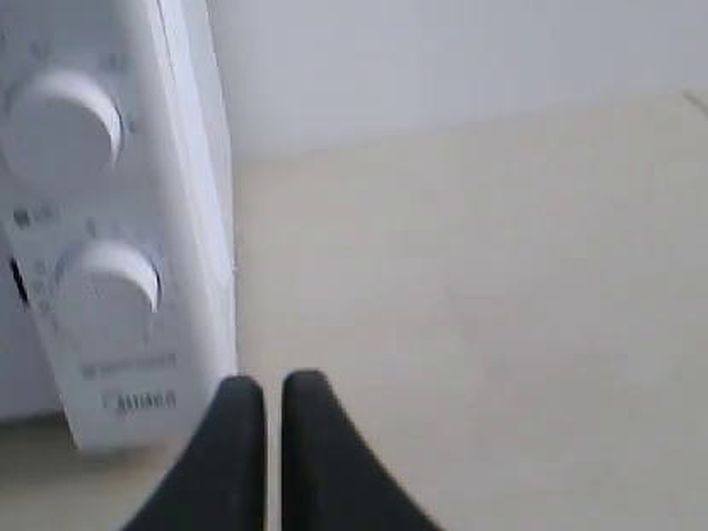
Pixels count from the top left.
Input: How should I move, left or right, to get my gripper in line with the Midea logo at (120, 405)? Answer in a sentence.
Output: In this image, the Midea logo at (120, 405) sits on the gripper's left.
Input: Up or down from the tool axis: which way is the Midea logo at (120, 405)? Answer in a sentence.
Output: In the gripper's frame, the vertical direction toward the Midea logo at (120, 405) is down.
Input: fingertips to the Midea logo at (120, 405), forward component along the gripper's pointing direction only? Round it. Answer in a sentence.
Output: To be level with the Midea logo at (120, 405), the gripper must still advance 25cm.
